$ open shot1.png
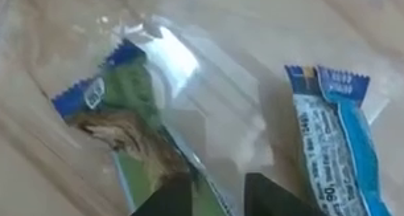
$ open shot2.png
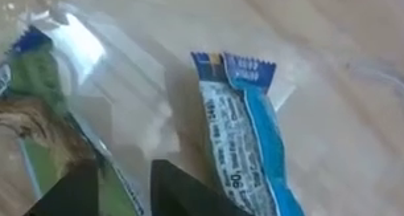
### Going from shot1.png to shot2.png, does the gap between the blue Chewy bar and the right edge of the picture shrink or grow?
grow

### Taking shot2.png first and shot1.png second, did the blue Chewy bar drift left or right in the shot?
right

